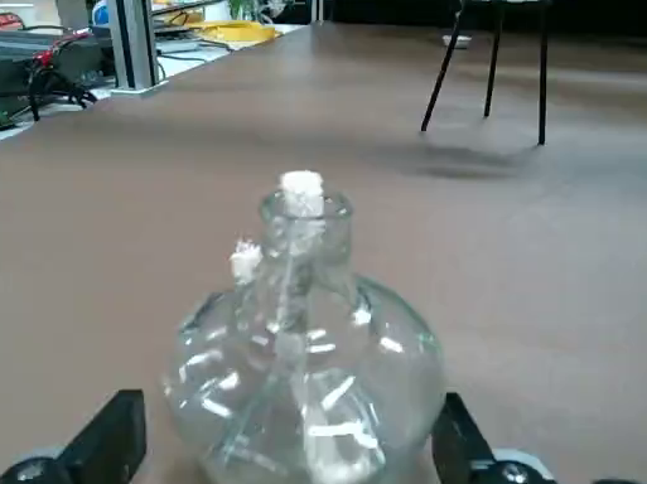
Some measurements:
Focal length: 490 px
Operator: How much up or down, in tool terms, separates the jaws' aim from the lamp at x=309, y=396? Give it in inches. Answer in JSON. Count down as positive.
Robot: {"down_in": -0.7}
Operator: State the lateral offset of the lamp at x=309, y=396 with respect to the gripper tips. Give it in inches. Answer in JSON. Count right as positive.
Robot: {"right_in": 0.3}
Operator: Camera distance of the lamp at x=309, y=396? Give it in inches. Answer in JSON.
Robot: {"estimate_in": 4.6}
